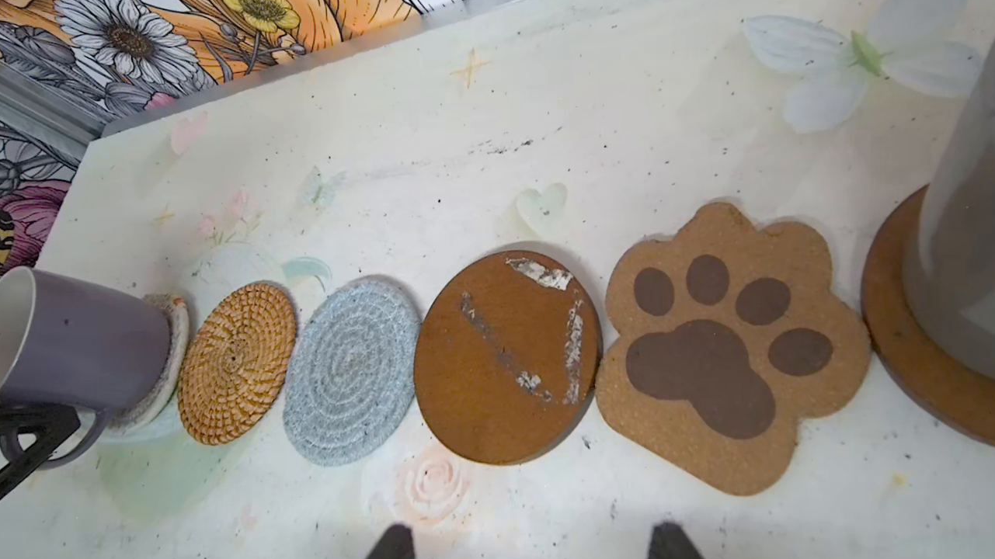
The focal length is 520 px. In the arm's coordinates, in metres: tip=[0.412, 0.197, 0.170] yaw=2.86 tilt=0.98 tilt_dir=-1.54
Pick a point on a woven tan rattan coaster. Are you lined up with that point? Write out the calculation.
Woven tan rattan coaster: pixel (236, 362)
Spot straight below the gripper: (677, 532)
Gap right in the image ≈ -0.293 m
Gap up in the image ≈ 0.104 m
Image right, in the arm's axes = (cos(yaw), sin(yaw)) = (cos(2.86), sin(2.86)) = (-0.961, 0.278)
Image up, in the arm's axes = (-sin(yaw), cos(yaw)) = (-0.278, -0.961)
Move = gap right × image right + gap up × image up = -0.293 × (-0.961, 0.278) + 0.104 × (-0.278, -0.961) = (0.253, -0.181) m
New position = tip + move = (0.412, 0.197) + (0.253, -0.181) = (0.665, 0.016) m
Length of the move = √(0.253² + (-0.181)²) = 0.311 m
Lined up (within 0.02 m)? 0.311 ≥ 0.02, so no
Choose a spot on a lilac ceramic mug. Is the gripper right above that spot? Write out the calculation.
Lilac ceramic mug: pixel (65, 338)
Spot straight below the gripper: (677, 532)
Gap right in the image ≈ -0.360 m
Gap up in the image ≈ 0.108 m
Image right, in the arm's axes = (cos(yaw), sin(yaw)) = (cos(2.86), sin(2.86)) = (-0.961, 0.278)
Image up, in the arm's axes = (-sin(yaw), cos(yaw)) = (-0.278, -0.961)
Move = gap right × image right + gap up × image up = -0.360 × (-0.961, 0.278) + 0.108 × (-0.278, -0.961) = (0.316, -0.204) m
New position = tip + move = (0.412, 0.197) + (0.316, -0.204) = (0.728, -0.007) m
Length of the move = √(0.316² + (-0.204)²) = 0.376 m
Lined up (within 0.02 m)? 0.376 ≥ 0.02, so no
